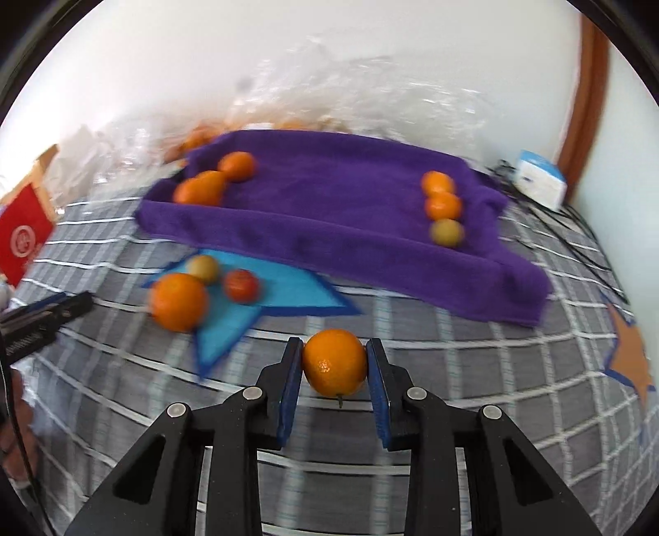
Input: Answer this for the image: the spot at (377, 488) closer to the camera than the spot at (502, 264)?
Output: yes
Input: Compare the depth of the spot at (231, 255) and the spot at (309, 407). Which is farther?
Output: spot at (231, 255)
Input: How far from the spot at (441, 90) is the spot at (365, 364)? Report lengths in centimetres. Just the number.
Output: 38.9
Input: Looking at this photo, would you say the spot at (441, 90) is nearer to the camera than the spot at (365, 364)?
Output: no
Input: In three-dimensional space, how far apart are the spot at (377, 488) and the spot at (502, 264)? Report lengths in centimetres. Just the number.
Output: 15.5
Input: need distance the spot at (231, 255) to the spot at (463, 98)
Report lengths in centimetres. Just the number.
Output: 37.1
